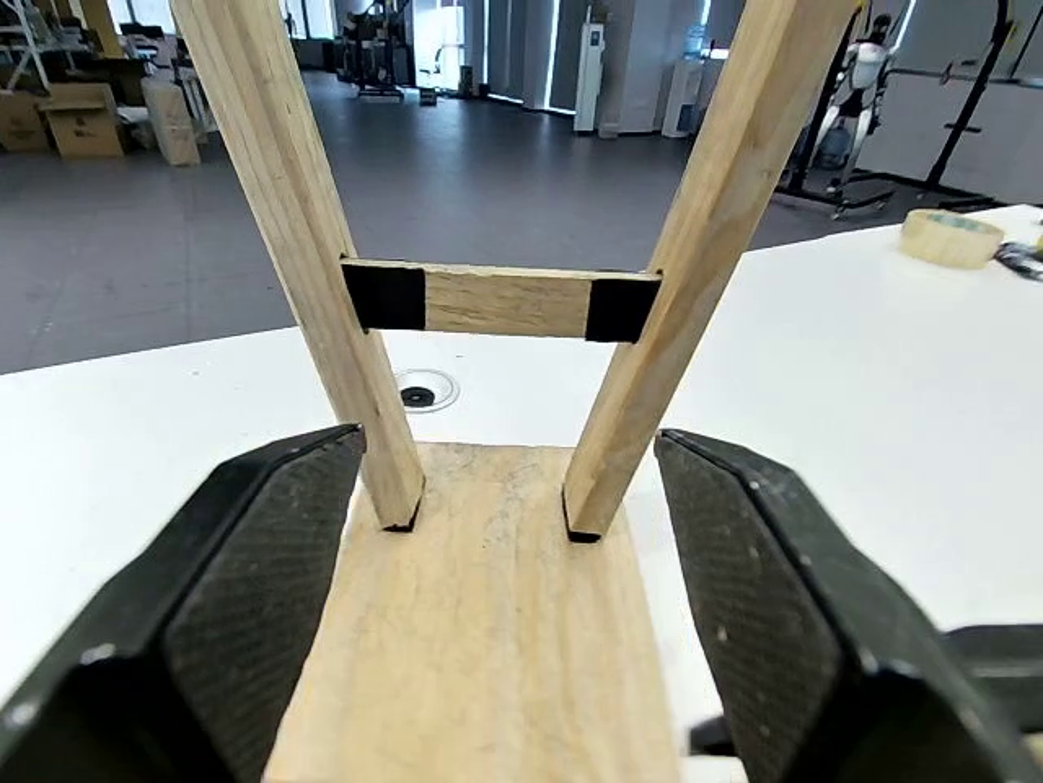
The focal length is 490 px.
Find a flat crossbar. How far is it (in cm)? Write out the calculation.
Pixel: (504, 302)
Edges: (351, 294), (649, 308)
Apparent size = sqrt((649 - 351)**2 + (308 - 294)**2) = 298 px
Real size ~ 9.6 cm
Distance = focal length * real size / apparent size = 490 * 9.6 / 298 = 15.8 cm
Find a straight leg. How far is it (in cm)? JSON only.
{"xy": [295, 214], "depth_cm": 13.9}
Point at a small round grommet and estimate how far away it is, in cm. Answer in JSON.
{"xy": [419, 397], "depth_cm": 35.8}
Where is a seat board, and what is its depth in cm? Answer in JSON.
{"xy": [475, 539], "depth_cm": 22.0}
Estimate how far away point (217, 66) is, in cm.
11.6
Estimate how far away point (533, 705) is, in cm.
16.6
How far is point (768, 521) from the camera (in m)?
0.063
